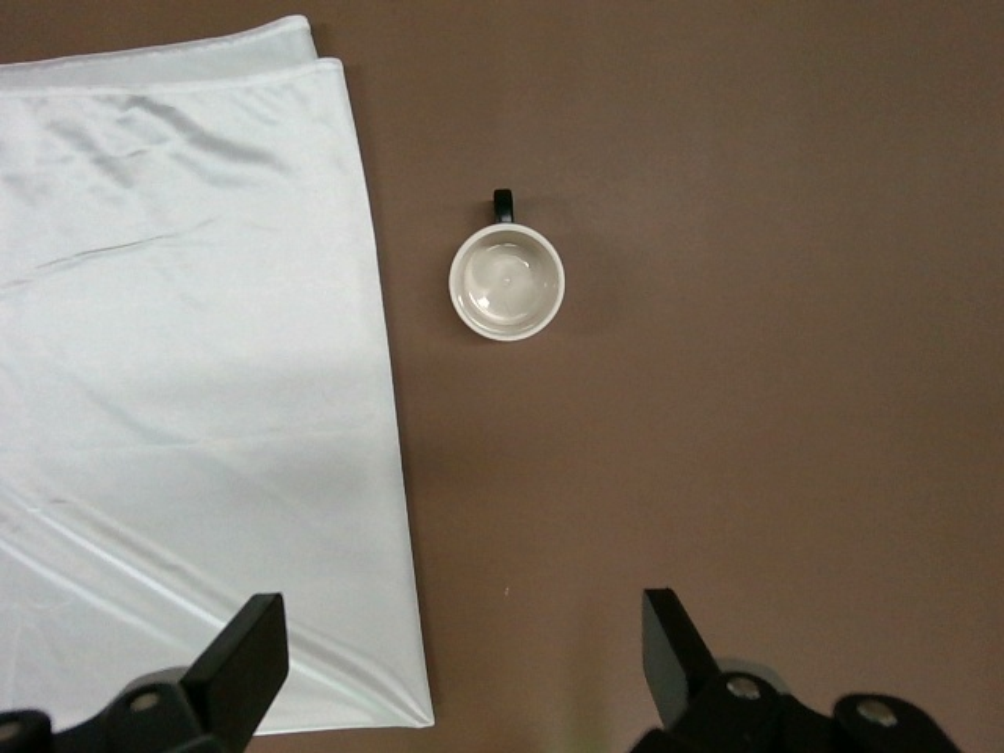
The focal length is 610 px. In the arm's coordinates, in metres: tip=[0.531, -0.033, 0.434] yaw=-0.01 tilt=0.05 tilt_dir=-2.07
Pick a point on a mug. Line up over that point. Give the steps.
Mug: pixel (505, 286)
Going straight down, the gripper lands at: (500, 369)
Offset right in the picture ≈ 0.007 m
Offset up in the picture ≈ 0.081 m
Picture right, in the arm's axes = (cos(yaw), sin(yaw)) = (cos(-0.01), sin(-0.01)) = (1.000, -0.010)
Picture up, in the arm's axes = (-sin(yaw), cos(yaw)) = (0.010, 1.000)
Move = offset right × picture right + offset up × picture up = 0.007 × (1.000, -0.010) + 0.081 × (0.010, 1.000) = (0.008, 0.081) m
New position = tip + move = (0.531, -0.033) + (0.008, 0.081) = (0.539, 0.048) m
Length of the move = √(0.008² + 0.081²) = 0.081 m
Lined up already (within 0.02 m)? 0.081 ≥ 0.02, so no
